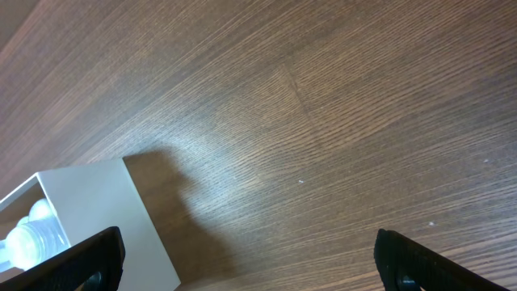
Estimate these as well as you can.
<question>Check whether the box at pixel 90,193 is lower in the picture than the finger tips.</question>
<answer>no</answer>
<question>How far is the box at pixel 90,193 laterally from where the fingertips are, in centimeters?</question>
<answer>left by 18.7 cm</answer>
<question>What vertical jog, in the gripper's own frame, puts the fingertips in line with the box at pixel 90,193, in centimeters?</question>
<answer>down by 10.0 cm</answer>
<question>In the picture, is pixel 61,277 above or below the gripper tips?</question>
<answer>below</answer>
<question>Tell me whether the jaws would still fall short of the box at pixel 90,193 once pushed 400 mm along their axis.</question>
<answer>no</answer>
